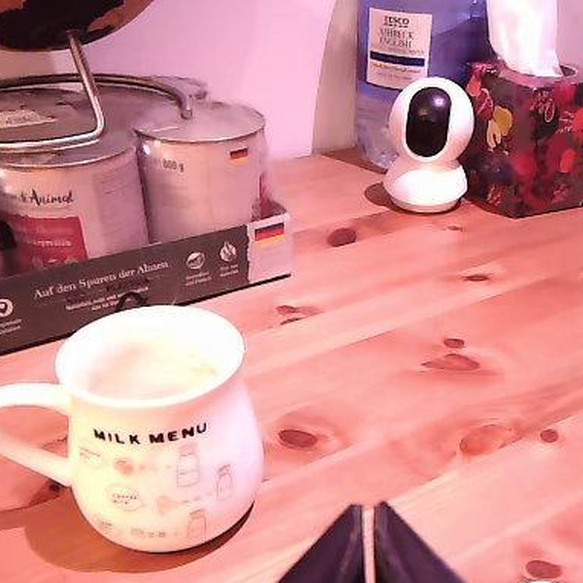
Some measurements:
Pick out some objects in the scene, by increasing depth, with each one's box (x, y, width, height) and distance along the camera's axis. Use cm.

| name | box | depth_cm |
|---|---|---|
| pet food can | [137, 101, 130, 140] | 49.6 |
| white security camera | [383, 76, 92, 136] | 65.7 |
| plastic water bottle | [356, 0, 135, 169] | 71.3 |

